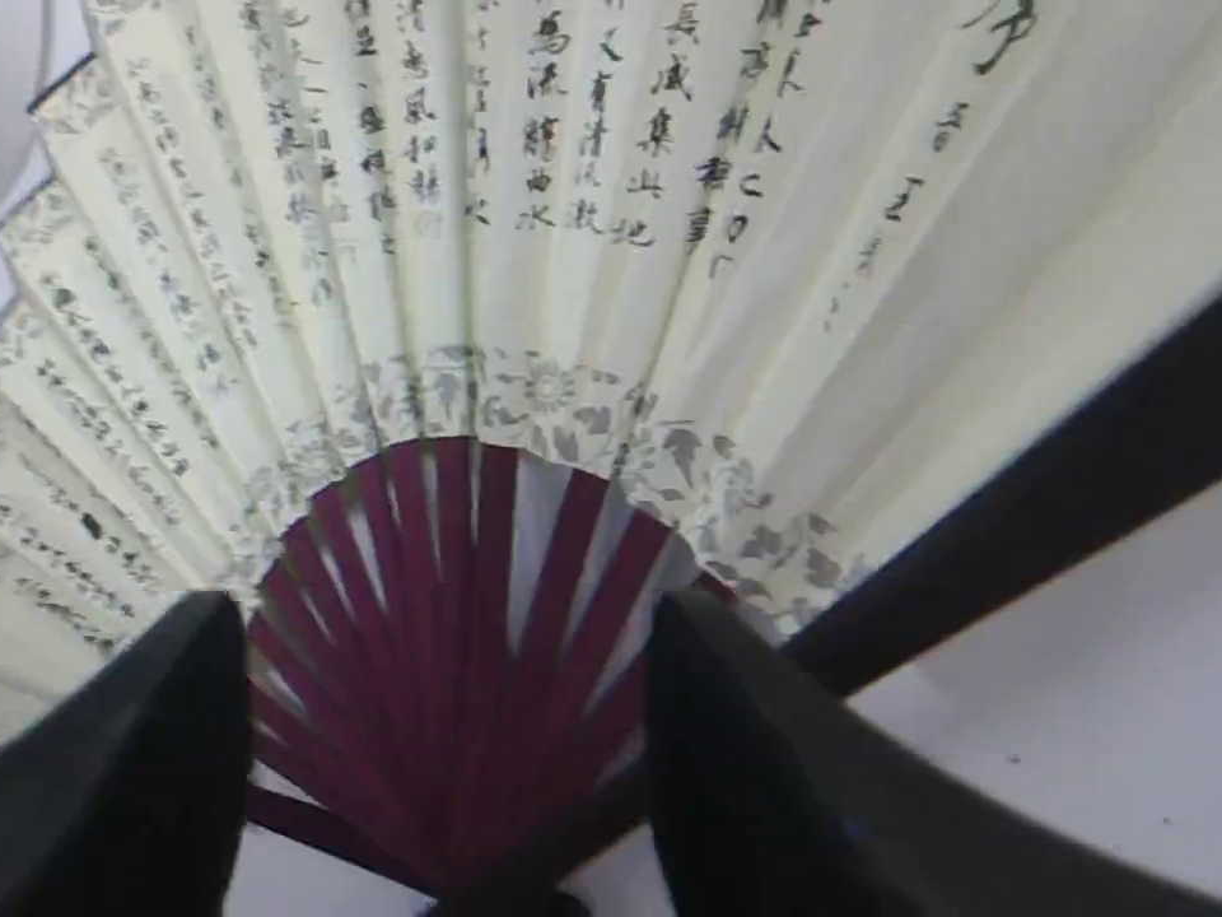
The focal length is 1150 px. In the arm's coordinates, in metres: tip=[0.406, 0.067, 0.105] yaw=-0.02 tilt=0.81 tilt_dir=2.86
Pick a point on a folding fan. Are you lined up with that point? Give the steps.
Folding fan: pixel (535, 316)
Spot straight below the gripper: (853, 524)
Error right in the image ≈ -0.072 m
Error up in the image ≈ 0.029 m
Image right, in the arm's axes = (cos(yaw), sin(yaw)) = (cos(-0.02), sin(-0.02)) = (1.000, -0.020)
Image up, in the arm's axes = (-sin(yaw), cos(yaw)) = (0.020, 1.000)
Move = error right * image right + error up * image up = -0.072 * (1.000, -0.020) + 0.029 * (0.020, 1.000) = (-0.071, 0.030) m
Target = tip + move = (0.406, 0.067) + (-0.071, 0.030) = (0.335, 0.097) m
Length of the move = sqrt((-0.071)^2 + 0.030^2) = 0.077 m
Lined up (within 0.02 m)? 0.077 >= 0.02, so no
